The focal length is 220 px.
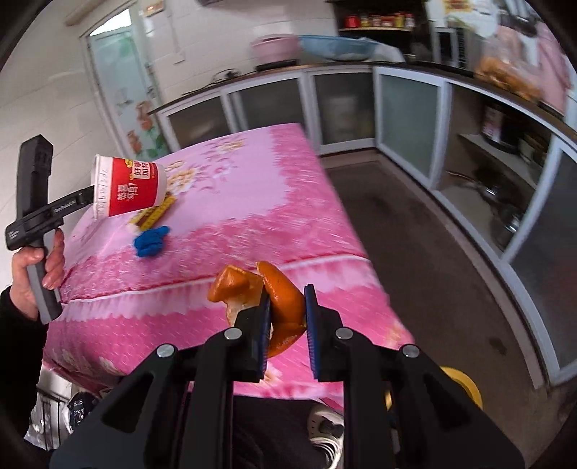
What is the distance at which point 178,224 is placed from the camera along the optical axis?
39.7 centimetres

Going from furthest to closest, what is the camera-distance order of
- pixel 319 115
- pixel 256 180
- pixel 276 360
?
pixel 319 115
pixel 256 180
pixel 276 360

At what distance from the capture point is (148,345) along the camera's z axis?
0.725 feet

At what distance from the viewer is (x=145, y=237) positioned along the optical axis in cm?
32.6

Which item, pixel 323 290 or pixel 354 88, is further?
pixel 354 88

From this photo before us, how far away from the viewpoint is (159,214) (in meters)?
0.41

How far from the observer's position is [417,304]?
28.12 inches

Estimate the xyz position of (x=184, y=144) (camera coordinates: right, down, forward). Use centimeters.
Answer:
(-66.0, -57.6, 122.4)

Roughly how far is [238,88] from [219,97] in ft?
0.41

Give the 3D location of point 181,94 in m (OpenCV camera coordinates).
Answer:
(-0.863, -1.133, 1.380)

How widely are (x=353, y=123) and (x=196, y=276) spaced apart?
1.43m

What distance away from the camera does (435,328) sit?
0.63m

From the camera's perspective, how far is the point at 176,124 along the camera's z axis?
3.652 ft

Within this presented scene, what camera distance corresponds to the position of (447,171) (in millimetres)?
857

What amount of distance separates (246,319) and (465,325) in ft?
2.98

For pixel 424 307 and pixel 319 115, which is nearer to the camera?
pixel 424 307

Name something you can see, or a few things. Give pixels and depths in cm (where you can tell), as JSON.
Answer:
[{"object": "pink flowered tablecloth", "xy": [252, 223], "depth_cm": 35.5}, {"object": "shoe", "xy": [324, 425]}, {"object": "blue crumpled scrap", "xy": [152, 240], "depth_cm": 33.3}]

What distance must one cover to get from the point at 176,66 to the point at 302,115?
1.13 m
